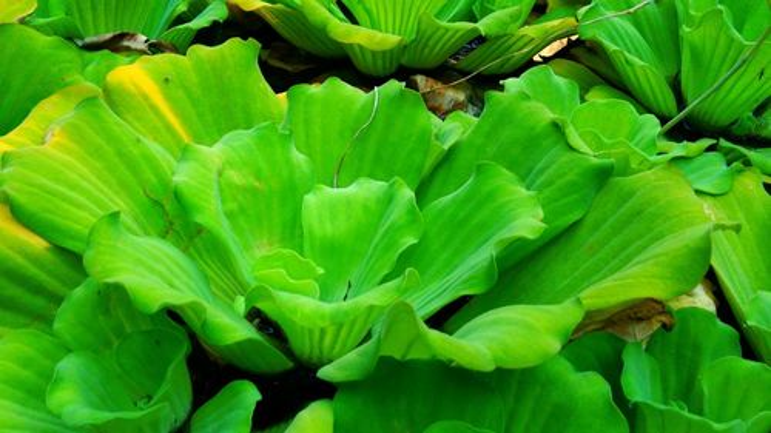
Is the thin stem near (494, 63) farther from the camera than the brown dead leaf fragment near (629, 321)? Write 1 for yes and 0 for no. -> 1
Looking at this photo, is the spot at (156, 40) or the green leaf near (484, 392) farther from where the picture was taken? -> spot at (156, 40)
Is it the case that the small leaf near (227, 410) lies farther from the camera than the spot at (432, 157)? Write 1 for yes and 0 for no. -> 0
What distance is the spot at (284, 233) from the camera at (inches)? -> 20.6
Now find how far the small leaf near (227, 410) is from the brown dead leaf fragment near (629, 321). Answer in inches. -> 5.3
If I'm looking through this camera, how far away is the spot at (629, 350) (inches)? -> 19.3
